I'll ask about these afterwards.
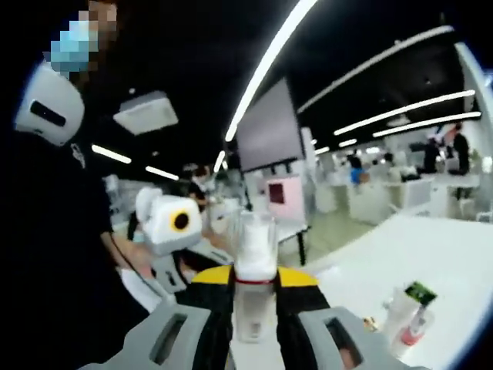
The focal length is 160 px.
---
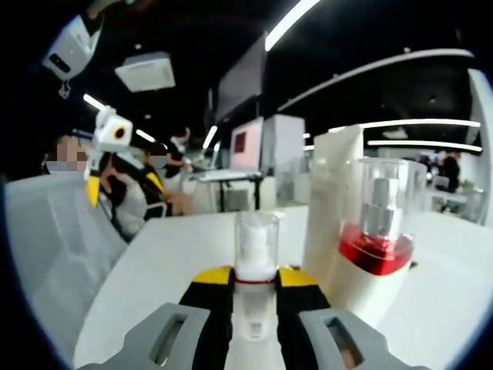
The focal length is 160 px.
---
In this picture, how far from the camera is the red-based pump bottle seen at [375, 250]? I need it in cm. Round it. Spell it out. five centimetres
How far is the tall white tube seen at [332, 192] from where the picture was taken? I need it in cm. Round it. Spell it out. ten centimetres
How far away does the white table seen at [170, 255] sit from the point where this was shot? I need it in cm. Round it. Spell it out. twenty-seven centimetres
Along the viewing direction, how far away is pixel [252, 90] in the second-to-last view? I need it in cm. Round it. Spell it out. two hundred sixteen centimetres
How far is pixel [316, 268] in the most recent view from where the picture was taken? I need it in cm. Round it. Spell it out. eleven centimetres
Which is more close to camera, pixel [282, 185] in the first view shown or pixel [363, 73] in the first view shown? pixel [282, 185] in the first view shown
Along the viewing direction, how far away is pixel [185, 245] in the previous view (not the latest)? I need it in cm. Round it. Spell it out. nineteen centimetres
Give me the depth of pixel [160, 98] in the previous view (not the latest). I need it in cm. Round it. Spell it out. one hundred seventy-three centimetres
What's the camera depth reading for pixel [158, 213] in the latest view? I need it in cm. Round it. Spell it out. one hundred thirty-six centimetres
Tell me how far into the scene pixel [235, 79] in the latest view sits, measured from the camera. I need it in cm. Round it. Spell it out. seventy-three centimetres
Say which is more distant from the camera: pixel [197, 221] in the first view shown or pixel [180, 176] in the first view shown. pixel [180, 176] in the first view shown
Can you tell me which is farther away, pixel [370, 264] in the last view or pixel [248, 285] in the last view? pixel [248, 285] in the last view
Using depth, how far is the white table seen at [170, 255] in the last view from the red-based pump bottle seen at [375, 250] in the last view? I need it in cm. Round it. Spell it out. thirty-two centimetres
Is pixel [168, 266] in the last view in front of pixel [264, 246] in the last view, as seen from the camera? no
